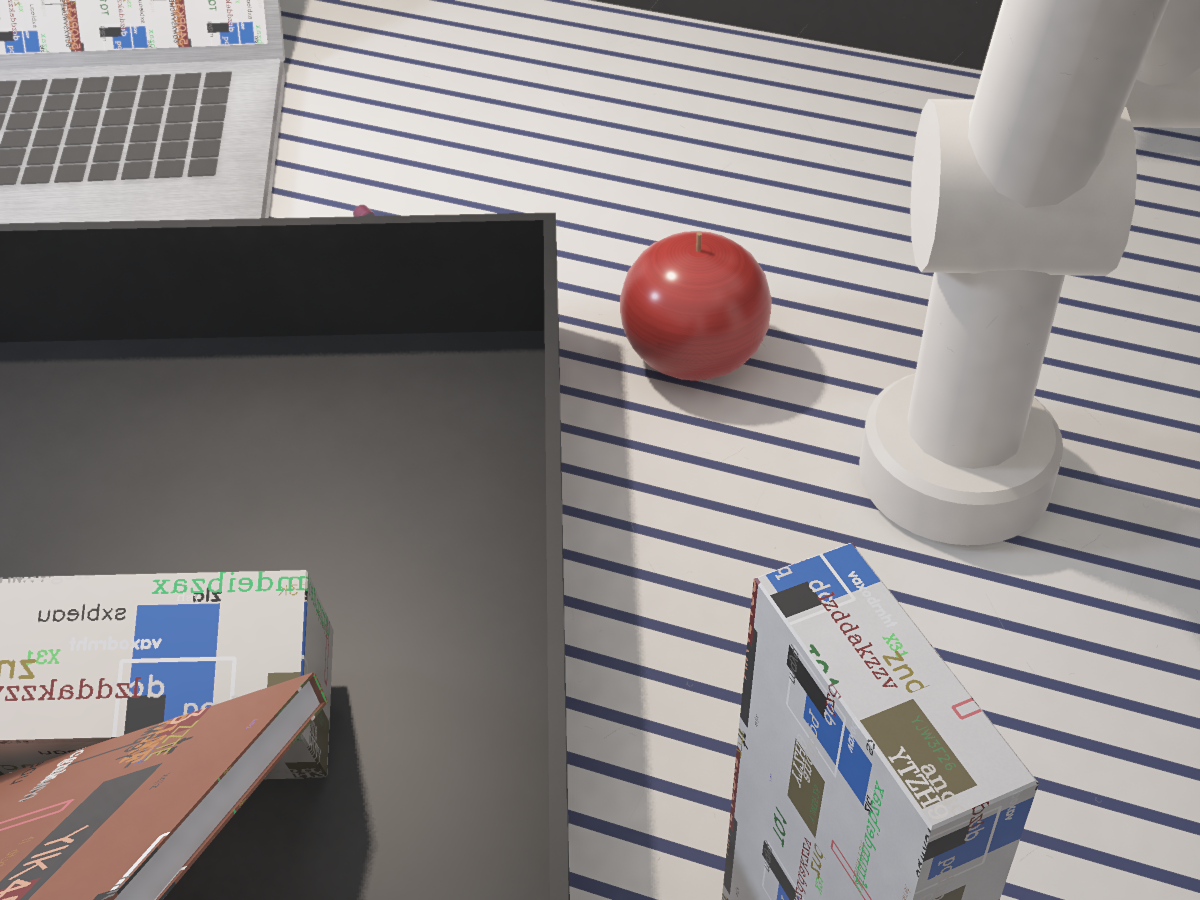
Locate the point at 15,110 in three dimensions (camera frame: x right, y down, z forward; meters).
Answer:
(-0.356, -0.207, 0.982)

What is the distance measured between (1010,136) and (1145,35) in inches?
2.53

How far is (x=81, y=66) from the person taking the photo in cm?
101.9

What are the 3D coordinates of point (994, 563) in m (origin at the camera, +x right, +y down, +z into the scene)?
(0.181, 0.052, 0.739)

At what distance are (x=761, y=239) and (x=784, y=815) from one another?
45.6 centimetres

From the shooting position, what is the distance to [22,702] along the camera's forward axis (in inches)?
23.40

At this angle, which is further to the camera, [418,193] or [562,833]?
[418,193]

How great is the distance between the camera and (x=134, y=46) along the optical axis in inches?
40.02

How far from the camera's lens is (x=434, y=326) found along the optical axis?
0.85 metres

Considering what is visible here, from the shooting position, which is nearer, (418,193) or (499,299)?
(499,299)

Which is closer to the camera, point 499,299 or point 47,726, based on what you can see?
point 47,726

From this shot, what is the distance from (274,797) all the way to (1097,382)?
459 mm

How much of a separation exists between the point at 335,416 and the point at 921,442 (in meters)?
0.29

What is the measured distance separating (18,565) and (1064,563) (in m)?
0.48

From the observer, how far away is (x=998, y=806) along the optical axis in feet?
1.42

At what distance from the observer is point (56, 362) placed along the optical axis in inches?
32.82

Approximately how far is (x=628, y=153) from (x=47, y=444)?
0.38 m

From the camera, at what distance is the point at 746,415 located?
809 mm

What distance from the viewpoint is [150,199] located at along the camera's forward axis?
919 mm

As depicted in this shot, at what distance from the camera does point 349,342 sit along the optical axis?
84.4cm

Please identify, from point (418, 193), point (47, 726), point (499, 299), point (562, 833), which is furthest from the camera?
point (418, 193)

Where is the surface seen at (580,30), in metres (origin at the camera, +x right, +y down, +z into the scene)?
(-0.013, -0.279, 1.072)

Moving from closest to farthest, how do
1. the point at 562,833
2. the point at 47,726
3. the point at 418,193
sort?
the point at 562,833, the point at 47,726, the point at 418,193
